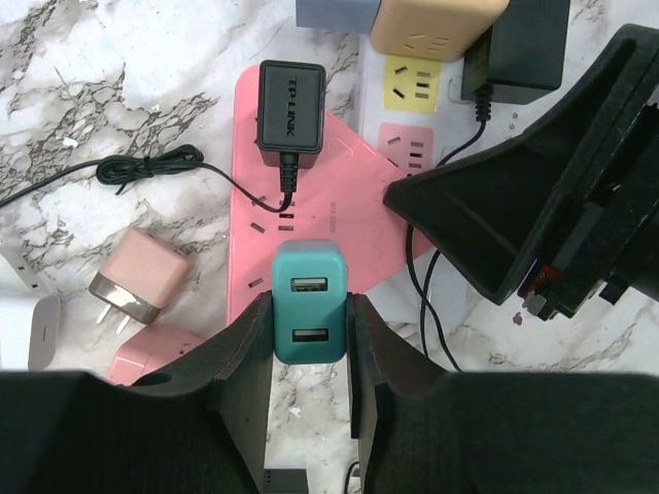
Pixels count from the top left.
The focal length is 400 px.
viewer distance to the spot at [179, 168] - 9.8 inches
camera-nearest of the spot at [441, 162] and the spot at [420, 368] - the spot at [420, 368]
the spot at [192, 317] camera depth - 10.3 inches
distance between the spot at [164, 305] and the spot at [420, 368] - 7.7 inches
closer one (the spot at [498, 232], the spot at [622, 200]) - the spot at [622, 200]
the spot at [164, 305] z distance from camera - 9.3 inches
